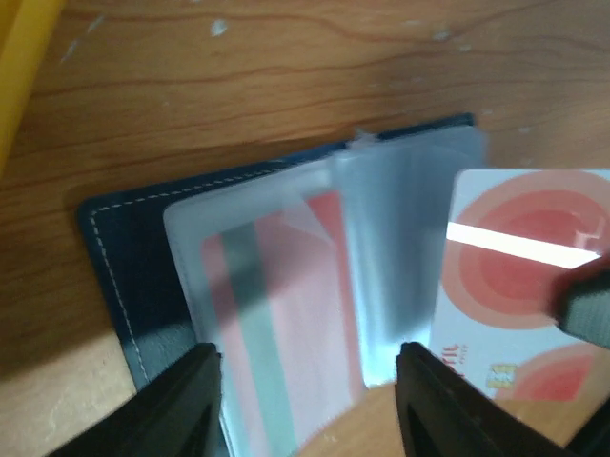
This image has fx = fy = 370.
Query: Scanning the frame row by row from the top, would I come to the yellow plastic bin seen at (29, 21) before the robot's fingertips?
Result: yes
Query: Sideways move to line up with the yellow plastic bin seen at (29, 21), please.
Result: left: 44 mm
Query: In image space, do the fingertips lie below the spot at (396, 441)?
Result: no
